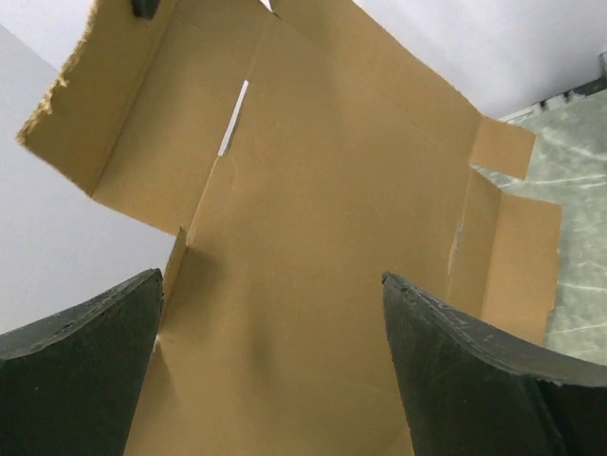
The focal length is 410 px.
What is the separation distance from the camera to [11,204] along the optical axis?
22.37 inches

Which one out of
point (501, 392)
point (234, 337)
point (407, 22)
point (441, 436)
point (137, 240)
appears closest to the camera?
point (501, 392)

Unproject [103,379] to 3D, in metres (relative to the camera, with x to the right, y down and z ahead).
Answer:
(-0.050, 0.038, 0.100)

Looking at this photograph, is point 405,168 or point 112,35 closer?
point 112,35

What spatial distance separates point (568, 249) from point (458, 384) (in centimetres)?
45.0

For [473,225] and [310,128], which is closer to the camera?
[310,128]

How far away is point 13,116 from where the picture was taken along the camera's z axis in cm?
60.4

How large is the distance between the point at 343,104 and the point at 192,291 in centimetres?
18.7

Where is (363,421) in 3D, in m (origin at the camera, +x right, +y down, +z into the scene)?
(0.048, 0.156, 0.330)

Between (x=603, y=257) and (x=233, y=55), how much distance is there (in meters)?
0.416

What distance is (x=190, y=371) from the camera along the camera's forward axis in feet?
0.813

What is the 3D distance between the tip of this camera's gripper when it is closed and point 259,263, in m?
0.131

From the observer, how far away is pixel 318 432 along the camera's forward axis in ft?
0.997

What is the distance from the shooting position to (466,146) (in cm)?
41.5

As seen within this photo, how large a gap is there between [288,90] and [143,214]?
0.139 metres

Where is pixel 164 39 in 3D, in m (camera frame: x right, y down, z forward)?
(-0.083, -0.112, 0.240)

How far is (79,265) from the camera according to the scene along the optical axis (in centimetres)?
62.3

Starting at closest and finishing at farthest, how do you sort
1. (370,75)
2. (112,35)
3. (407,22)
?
(112,35) → (370,75) → (407,22)

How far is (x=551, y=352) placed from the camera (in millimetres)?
82

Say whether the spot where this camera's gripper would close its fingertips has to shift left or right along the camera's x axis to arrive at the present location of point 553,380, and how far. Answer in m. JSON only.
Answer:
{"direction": "right", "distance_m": 0.046}

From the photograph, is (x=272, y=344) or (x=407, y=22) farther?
(x=407, y=22)

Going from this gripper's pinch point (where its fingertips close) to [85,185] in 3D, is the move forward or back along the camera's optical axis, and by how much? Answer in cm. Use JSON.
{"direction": "forward", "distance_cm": 5.7}

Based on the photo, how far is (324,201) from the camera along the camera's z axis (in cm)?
31.4

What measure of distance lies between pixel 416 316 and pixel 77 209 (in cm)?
66.8

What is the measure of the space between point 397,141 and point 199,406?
26.2 centimetres

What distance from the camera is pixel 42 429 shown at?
2.93 inches

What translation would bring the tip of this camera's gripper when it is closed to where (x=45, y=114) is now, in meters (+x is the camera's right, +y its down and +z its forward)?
(-0.093, -0.065, 0.013)
